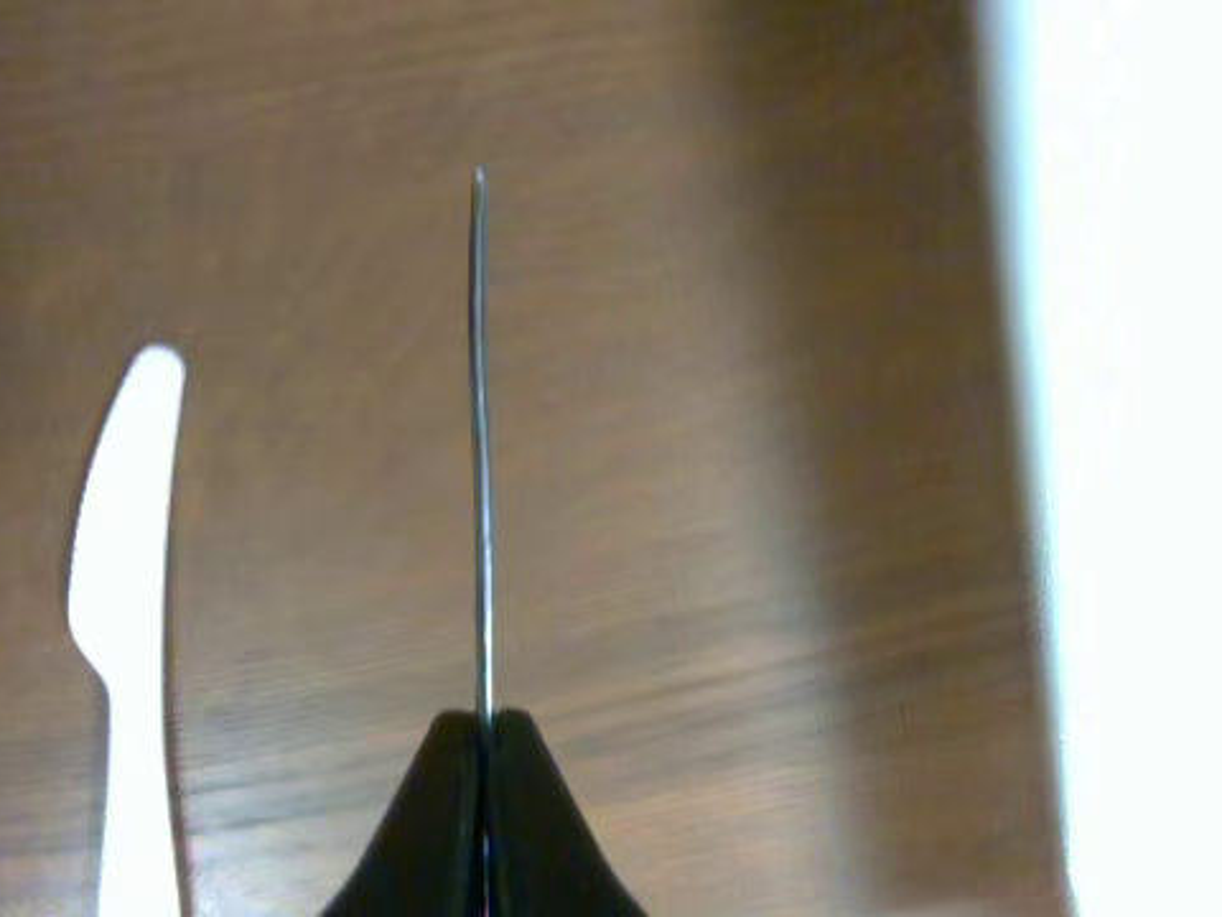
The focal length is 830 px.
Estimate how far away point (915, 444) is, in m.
0.196
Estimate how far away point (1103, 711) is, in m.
0.209
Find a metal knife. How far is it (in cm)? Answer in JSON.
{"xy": [118, 559], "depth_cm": 20.2}
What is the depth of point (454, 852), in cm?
6.3
